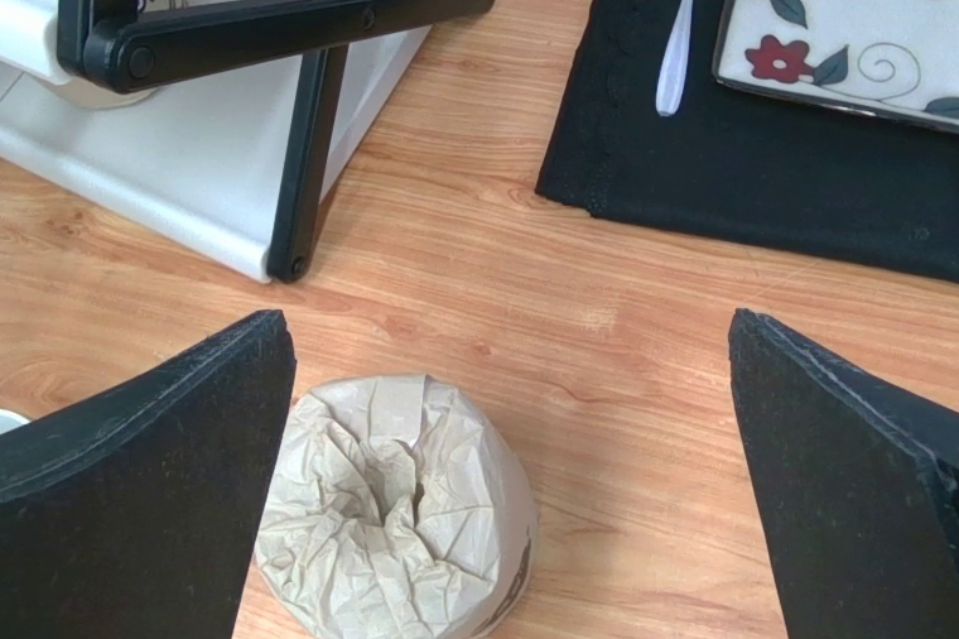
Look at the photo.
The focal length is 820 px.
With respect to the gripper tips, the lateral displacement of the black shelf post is 129 millimeters left.
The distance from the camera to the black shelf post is 277 millimeters.
